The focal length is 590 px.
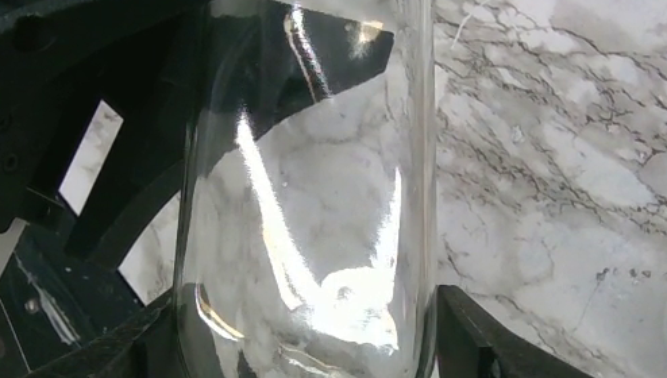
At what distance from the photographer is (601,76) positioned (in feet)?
1.171

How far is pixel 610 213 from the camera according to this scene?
0.345m

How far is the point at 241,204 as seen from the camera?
131 mm

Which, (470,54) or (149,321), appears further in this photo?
(470,54)

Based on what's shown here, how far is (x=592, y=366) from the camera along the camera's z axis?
337 mm

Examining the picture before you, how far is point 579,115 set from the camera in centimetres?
35.8

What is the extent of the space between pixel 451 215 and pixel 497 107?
0.075m

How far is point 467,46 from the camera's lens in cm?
38.7

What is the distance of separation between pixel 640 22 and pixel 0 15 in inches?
13.83

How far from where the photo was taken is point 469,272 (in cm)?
36.8

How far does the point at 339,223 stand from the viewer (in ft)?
0.423

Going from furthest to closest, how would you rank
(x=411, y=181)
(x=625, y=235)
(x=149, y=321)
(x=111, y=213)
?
(x=625, y=235) → (x=111, y=213) → (x=411, y=181) → (x=149, y=321)

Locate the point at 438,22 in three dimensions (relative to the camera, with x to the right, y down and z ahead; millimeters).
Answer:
(70, -111, 396)

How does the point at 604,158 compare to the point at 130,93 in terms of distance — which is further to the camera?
the point at 604,158

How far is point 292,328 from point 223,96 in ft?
0.184

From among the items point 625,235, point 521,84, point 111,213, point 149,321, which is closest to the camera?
point 149,321

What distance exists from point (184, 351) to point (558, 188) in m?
0.290

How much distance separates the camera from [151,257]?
0.448 meters

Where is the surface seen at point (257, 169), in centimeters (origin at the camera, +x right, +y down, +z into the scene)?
(-1.7, -0.4, 13.2)

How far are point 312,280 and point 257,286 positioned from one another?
0.040 ft

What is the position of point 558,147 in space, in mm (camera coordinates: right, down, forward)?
(138, -25, 360)

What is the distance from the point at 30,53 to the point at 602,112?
0.325 m

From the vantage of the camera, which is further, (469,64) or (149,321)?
(469,64)
